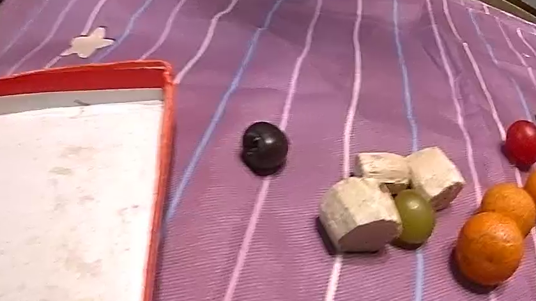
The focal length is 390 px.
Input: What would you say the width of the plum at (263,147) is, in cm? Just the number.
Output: 2.7
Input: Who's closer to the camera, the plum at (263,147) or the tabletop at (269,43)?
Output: plum
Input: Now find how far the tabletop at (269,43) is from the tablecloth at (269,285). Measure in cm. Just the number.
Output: 22.2
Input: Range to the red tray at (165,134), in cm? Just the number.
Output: 19.8
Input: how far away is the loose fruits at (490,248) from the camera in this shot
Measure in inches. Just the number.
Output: 6.1
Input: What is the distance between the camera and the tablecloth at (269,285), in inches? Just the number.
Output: 6.8
